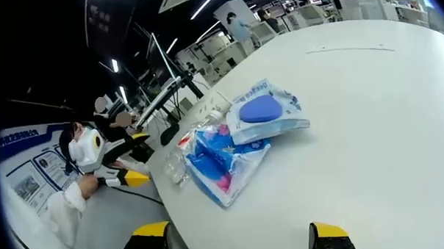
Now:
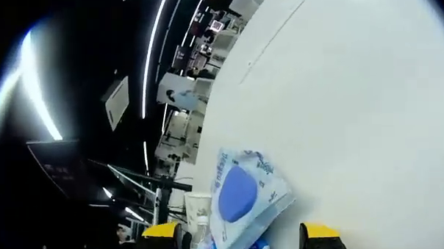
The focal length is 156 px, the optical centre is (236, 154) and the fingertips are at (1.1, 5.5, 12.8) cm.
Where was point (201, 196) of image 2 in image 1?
[226, 99]
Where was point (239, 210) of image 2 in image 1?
[258, 117]
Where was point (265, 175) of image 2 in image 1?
[294, 109]
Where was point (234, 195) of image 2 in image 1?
[257, 109]
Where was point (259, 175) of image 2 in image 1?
[288, 107]
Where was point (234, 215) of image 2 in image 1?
[252, 118]
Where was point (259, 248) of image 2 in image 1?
[263, 144]
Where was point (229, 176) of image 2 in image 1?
[258, 99]
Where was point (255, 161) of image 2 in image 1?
[289, 100]
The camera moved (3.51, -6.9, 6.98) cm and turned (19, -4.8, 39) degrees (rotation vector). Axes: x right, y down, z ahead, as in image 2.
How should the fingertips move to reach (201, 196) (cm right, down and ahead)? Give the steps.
In image 1: (226, 99)
Lens distortion: too large to triangulate
Estimated depth: about 30.2 cm
Right of the camera: about -7.1 cm
Down from the camera: about 8.5 cm
From the fingertips = (right, down, depth) - fingertips = (-7.1, 8.5, 30.2) - (1.1, 5.5, 12.8) = (-8.2, 3.0, 17.4) cm
Is that point where the fingertips would close? no
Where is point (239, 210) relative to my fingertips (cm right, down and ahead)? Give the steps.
In image 1: (258, 117)
Lens distortion: too large to triangulate
Estimated depth: about 18.0 cm
Right of the camera: about 0.3 cm
Down from the camera: about 6.7 cm
From the fingertips = (right, down, depth) - fingertips = (0.3, 6.7, 18.0) - (1.1, 5.5, 12.8) = (-0.8, 1.2, 5.2) cm
Is that point where the fingertips would close? no
